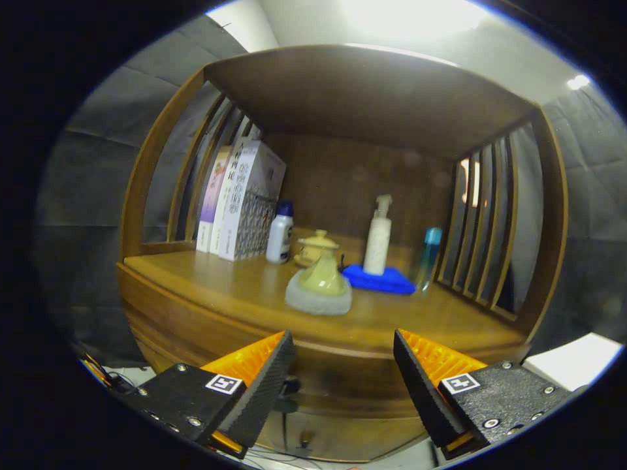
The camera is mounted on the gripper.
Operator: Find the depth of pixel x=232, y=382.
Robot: In this image, the depth of pixel x=232, y=382 is roughly 6.5 cm.
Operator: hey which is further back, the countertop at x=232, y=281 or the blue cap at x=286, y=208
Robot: Of the countertop at x=232, y=281 and the blue cap at x=286, y=208, the one farther from the camera is the blue cap.
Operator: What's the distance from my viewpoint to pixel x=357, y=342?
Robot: Pixel x=357, y=342 sits 15.6 cm from the camera.
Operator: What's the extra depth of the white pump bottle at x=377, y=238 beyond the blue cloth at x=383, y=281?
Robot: The additional distance from the camera to the white pump bottle at x=377, y=238, beyond the blue cloth at x=383, y=281, is 8.2 cm.
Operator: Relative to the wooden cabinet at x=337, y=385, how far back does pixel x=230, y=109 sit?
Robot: The camera's distance to pixel x=230, y=109 is greater than its distance to the wooden cabinet at x=337, y=385 by 21.1 cm.
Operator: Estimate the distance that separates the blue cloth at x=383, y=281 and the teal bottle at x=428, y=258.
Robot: In the real scene, the blue cloth at x=383, y=281 and the teal bottle at x=428, y=258 are separated by 13.3 cm, point to point.
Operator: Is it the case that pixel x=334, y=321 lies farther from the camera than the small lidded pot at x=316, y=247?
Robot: No
